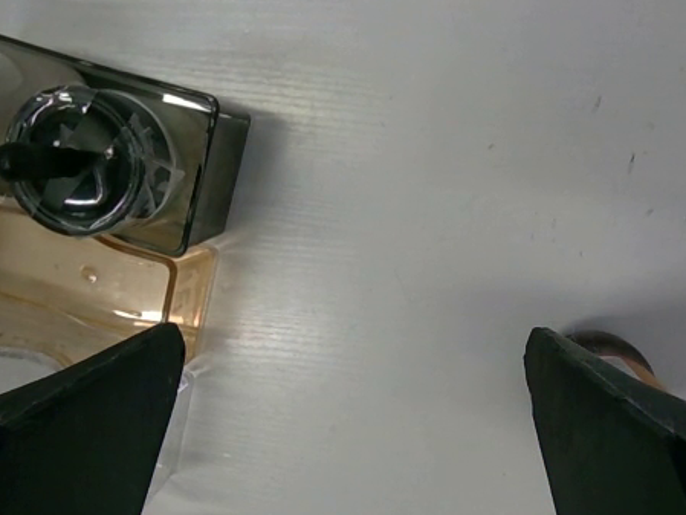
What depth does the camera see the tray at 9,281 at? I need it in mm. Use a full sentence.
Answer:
Along the camera's viewing axis, the tray at 9,281 is 388 mm out.
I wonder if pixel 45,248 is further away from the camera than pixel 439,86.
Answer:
yes
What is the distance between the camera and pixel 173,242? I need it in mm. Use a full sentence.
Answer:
Measured from the camera, pixel 173,242 is 294 mm away.
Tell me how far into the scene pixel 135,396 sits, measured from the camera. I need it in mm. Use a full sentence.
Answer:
By my estimate, pixel 135,396 is 125 mm from the camera.
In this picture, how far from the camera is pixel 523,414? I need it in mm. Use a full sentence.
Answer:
Seen from the camera, pixel 523,414 lies at a depth of 347 mm.
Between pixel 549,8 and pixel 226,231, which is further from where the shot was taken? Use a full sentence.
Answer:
Between pixel 226,231 and pixel 549,8, the object deeper in the scene is pixel 226,231.
